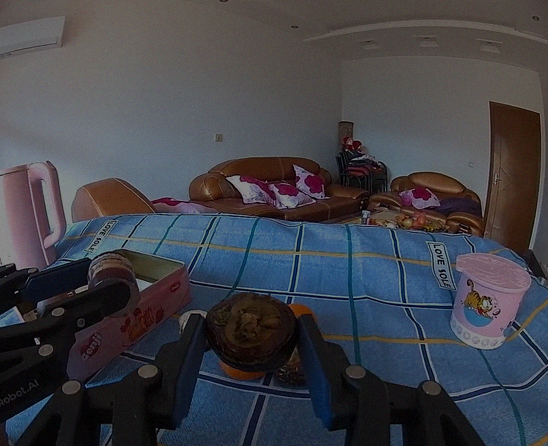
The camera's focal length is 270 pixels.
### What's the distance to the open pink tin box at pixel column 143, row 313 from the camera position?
From the viewpoint of this photo, the open pink tin box at pixel column 143, row 313 is 23.6 centimetres away.

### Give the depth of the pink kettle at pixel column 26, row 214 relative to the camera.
Looking through the camera, the pink kettle at pixel column 26, row 214 is about 33.7 centimetres away.

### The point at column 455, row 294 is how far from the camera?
From the viewpoint of this photo, the point at column 455, row 294 is 30.5 centimetres away.

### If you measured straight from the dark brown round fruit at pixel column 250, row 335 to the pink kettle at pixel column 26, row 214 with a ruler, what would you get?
The estimated distance from the pink kettle at pixel column 26, row 214 to the dark brown round fruit at pixel column 250, row 335 is 51.7 centimetres.

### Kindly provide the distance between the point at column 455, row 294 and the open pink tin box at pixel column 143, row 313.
The real-world distance between the point at column 455, row 294 and the open pink tin box at pixel column 143, row 313 is approximately 40.4 centimetres.

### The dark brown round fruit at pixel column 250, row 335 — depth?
Along the camera's viewing axis, the dark brown round fruit at pixel column 250, row 335 is 10.0 centimetres out.

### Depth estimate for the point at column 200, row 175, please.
The point at column 200, row 175 lies at roughly 271.1 centimetres from the camera.

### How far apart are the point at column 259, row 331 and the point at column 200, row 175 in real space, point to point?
The 3D distance between the point at column 259, row 331 and the point at column 200, row 175 comes to 277.5 centimetres.

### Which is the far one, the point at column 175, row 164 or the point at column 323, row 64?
Looking at the point at column 175, row 164 and the point at column 323, row 64, the one further back is the point at column 323, row 64.

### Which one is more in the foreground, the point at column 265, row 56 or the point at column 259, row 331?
Of the two, the point at column 265, row 56 and the point at column 259, row 331, the one nearest the camera is the point at column 259, row 331.

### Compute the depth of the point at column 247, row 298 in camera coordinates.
The point at column 247, row 298 is at a depth of 11.3 centimetres.

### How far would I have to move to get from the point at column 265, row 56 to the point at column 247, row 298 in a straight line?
The point at column 247, row 298 lies at a distance from the point at column 265, row 56 of about 366.5 centimetres.

